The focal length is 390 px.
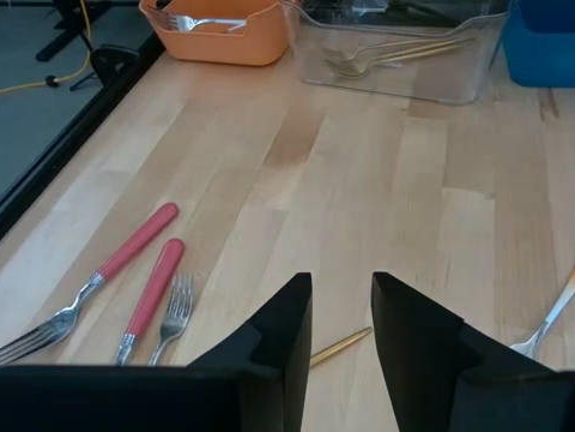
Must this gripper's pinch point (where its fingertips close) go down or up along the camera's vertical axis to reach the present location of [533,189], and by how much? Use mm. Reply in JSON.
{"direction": "up", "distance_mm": 45}

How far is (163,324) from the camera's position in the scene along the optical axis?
0.323 metres

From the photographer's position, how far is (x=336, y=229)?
14.05 inches

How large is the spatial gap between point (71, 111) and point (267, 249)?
2.209 m

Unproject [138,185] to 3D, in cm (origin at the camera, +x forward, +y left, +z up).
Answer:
(43.3, 16.3, 3.4)

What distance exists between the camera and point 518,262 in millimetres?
310

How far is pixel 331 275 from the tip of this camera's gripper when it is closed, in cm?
22.4

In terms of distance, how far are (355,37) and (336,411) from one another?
15.02 inches

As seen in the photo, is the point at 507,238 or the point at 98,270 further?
the point at 98,270

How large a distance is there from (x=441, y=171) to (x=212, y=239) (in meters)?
0.234

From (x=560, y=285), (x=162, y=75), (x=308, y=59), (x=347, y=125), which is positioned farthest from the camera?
(x=162, y=75)

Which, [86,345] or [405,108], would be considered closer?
[86,345]

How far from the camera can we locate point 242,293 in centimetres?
33.2

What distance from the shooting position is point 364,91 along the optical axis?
476mm

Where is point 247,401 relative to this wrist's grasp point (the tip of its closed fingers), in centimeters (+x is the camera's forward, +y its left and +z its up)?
(-7.2, 1.9, 0.3)

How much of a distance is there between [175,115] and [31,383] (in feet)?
1.646

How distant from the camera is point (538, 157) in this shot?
0.372 m

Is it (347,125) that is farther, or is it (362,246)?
(347,125)

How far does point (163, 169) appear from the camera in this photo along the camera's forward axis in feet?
1.451

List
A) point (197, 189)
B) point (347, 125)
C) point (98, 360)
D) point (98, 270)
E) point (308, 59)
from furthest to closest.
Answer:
1. point (308, 59)
2. point (347, 125)
3. point (197, 189)
4. point (98, 270)
5. point (98, 360)

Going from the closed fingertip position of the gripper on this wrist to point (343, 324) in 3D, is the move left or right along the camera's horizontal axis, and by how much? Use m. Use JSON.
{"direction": "right", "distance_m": 0.029}

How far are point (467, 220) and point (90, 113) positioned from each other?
46.7cm

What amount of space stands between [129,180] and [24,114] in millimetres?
2231

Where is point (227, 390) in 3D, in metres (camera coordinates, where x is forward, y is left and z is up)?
(0.035, 0.005, -0.016)

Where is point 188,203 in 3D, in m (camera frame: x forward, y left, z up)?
(0.405, 0.102, 0.013)

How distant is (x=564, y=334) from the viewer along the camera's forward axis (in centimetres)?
27.0

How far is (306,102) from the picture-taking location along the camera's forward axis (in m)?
0.479
